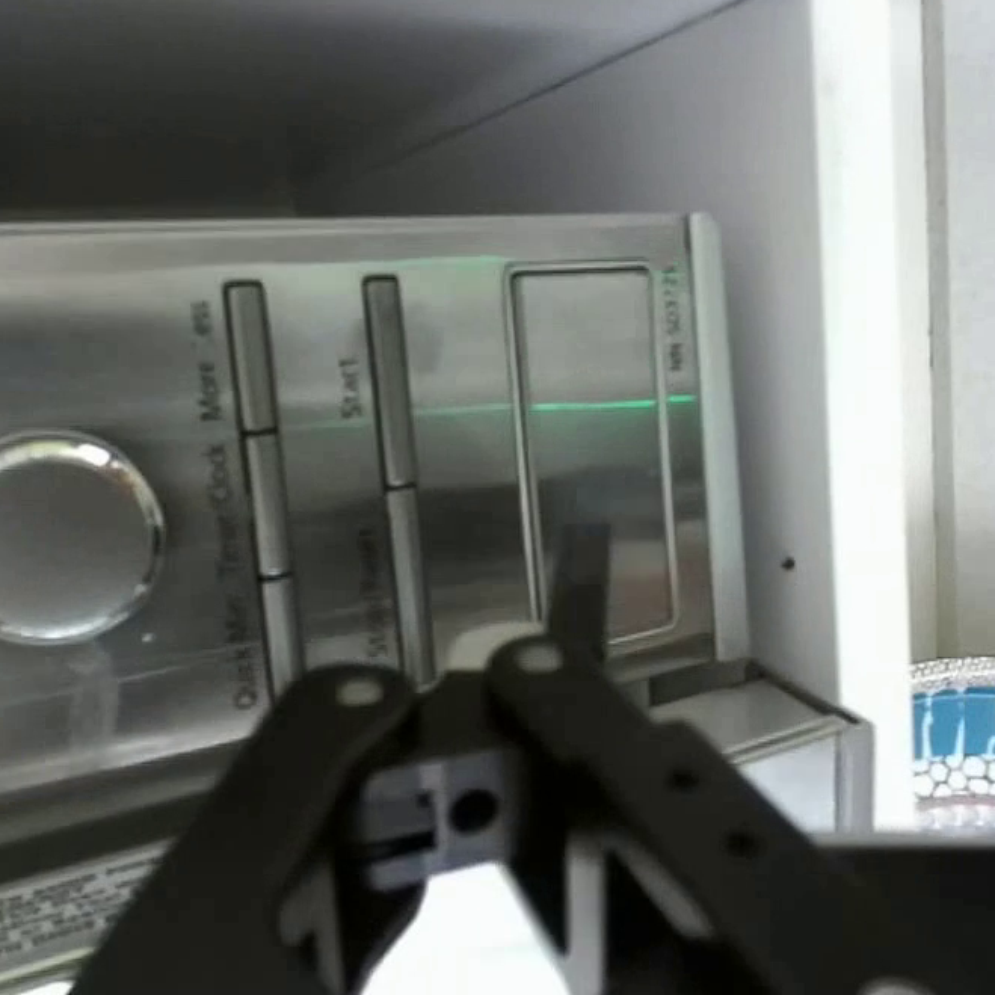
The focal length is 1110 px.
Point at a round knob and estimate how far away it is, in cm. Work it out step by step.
Pixel: (47, 517)
Endpoints: (46, 431), (46, 643)
Size in the image = 643 - 431 = 212 px
Actual size ≈ 2.9 cm
Distance from the camera = focal length × actual size / size in the image = 1110 × 2.9 / 212 = 15.2 cm
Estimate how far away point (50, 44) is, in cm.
21.2
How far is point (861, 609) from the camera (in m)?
0.22
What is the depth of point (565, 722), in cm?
10.5
